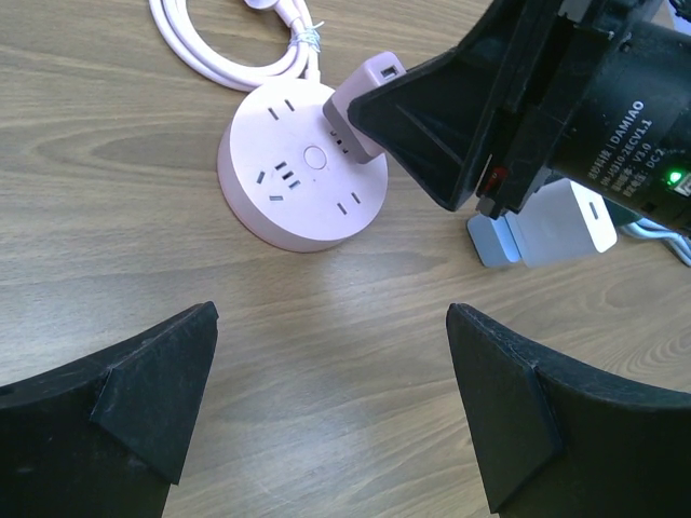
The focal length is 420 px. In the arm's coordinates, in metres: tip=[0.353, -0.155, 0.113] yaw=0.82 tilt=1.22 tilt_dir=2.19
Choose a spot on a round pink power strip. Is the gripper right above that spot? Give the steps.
Round pink power strip: pixel (294, 186)
Spot straight below the gripper: (252, 339)
Gap right in the picture ≈ 0.009 m
Gap up in the picture ≈ 0.081 m
Picture right, in the arm's axes = (cos(yaw), sin(yaw)) = (cos(0.82), sin(0.82)) = (0.682, 0.731)
Picture up, in the arm's axes = (-sin(yaw), cos(yaw)) = (-0.731, 0.682)
Move = gap right × picture right + gap up × picture up = 0.009 × (0.682, 0.731) + 0.081 × (-0.731, 0.682) = (-0.053, 0.062) m
Target = tip + move = (0.353, -0.155) + (-0.053, 0.062) = (0.300, -0.093) m
Distance to move = √((-0.053)² + 0.062²) = 0.082 m
Lined up (within 0.02 m)? 0.082 ≥ 0.02, so no
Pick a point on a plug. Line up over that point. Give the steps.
Plug: pixel (380, 69)
Spot straight below the gripper: (252, 339)
Gap right in the picture ≈ 0.029 m
Gap up in the picture ≈ 0.121 m
Picture right, in the arm's axes = (cos(yaw), sin(yaw)) = (cos(0.82), sin(0.82)) = (0.682, 0.731)
Picture up, in the arm's axes = (-sin(yaw), cos(yaw)) = (-0.731, 0.682)
Move = gap right × picture right + gap up × picture up = 0.029 × (0.682, 0.731) + 0.121 × (-0.731, 0.682) = (-0.069, 0.104) m
Target = tip + move = (0.353, -0.155) + (-0.069, 0.104) = (0.284, -0.051) m
Distance to move = √((-0.069)² + 0.104²) = 0.125 m
Lined up before the move (within 0.02 m)? 0.125 ≥ 0.02, so no
